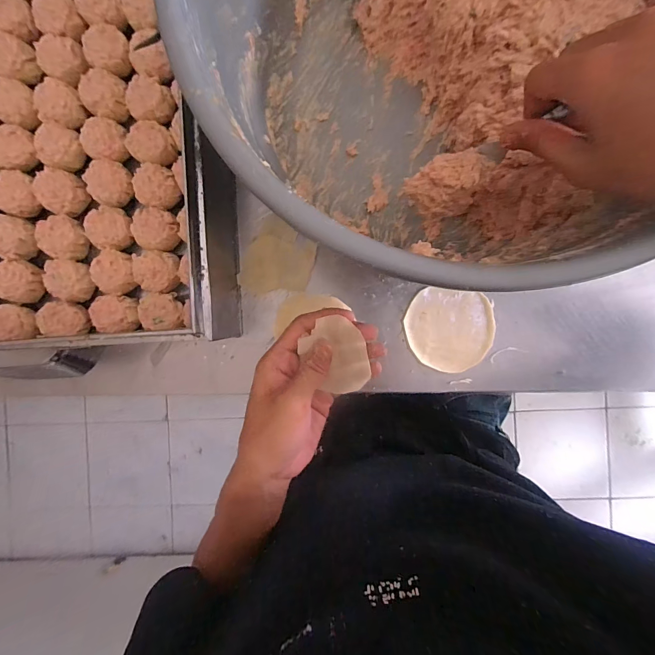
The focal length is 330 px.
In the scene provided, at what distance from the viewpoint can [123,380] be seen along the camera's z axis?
36.4 centimetres

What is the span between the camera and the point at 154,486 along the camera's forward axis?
1.206 meters

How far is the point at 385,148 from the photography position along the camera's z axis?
1.064 feet

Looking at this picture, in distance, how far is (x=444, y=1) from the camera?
258mm

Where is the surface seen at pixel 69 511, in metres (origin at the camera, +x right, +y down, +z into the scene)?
(-0.953, 0.677, 1.259)

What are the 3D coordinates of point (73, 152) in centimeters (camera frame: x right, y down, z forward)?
(-24.4, -16.8, 31.1)

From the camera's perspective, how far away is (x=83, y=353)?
1.000 feet

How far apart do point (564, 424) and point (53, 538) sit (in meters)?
1.861

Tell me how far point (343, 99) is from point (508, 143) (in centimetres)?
18.2

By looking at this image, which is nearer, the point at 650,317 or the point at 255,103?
the point at 255,103

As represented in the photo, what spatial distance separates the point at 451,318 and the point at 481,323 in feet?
0.100

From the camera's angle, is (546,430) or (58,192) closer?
(58,192)

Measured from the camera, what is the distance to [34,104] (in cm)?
30.7

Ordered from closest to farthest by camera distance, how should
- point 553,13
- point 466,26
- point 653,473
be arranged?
1. point 553,13
2. point 466,26
3. point 653,473

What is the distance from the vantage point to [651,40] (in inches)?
5.63

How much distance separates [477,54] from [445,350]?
267 mm

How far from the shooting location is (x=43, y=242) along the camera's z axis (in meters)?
0.311

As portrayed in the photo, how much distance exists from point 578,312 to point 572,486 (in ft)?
3.902

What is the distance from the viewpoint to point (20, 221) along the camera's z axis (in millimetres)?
320

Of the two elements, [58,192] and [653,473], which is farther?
[653,473]

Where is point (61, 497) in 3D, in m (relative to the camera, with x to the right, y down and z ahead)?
(-1.000, 0.638, 1.279)

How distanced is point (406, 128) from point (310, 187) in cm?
11.9

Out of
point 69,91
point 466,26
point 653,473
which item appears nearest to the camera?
point 466,26
